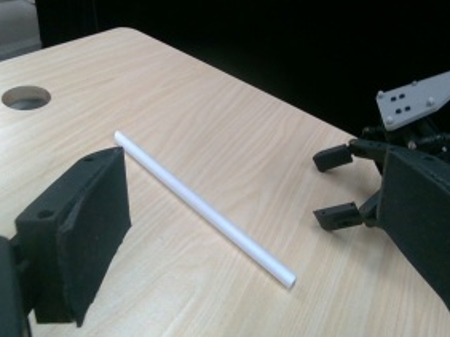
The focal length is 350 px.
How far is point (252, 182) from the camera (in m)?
0.360
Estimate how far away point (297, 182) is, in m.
0.375
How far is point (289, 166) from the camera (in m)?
0.392
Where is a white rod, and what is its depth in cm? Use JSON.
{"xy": [268, 261], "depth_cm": 28.2}
